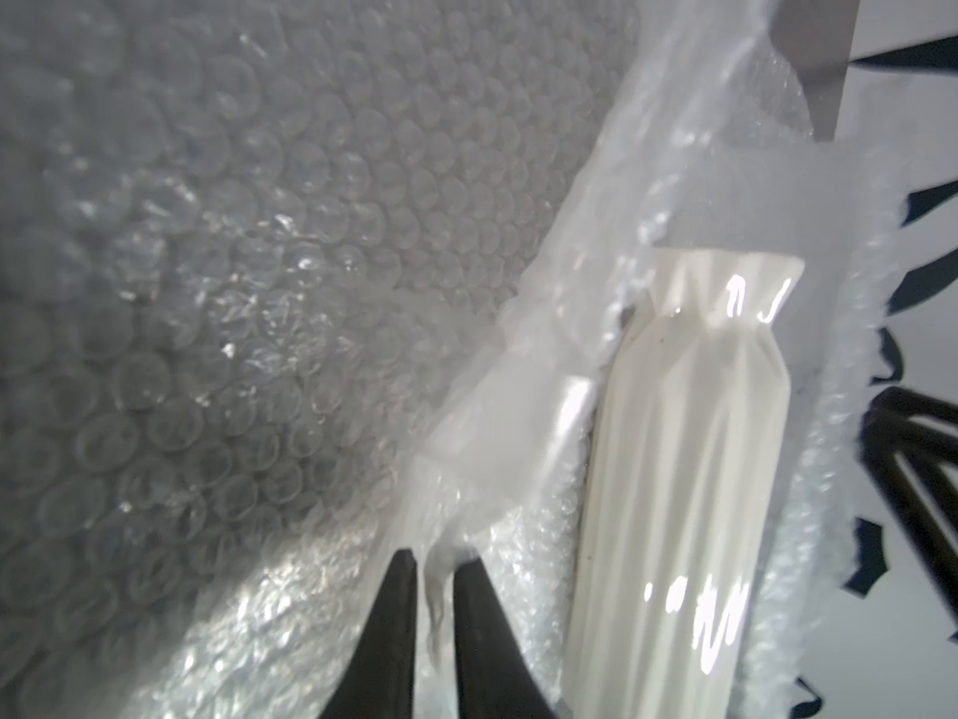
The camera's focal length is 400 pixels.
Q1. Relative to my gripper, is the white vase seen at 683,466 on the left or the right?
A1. Right

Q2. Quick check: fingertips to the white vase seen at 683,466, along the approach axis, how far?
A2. 3.4 cm

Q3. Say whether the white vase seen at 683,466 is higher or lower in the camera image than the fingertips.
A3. Higher

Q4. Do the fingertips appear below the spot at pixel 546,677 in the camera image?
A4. No

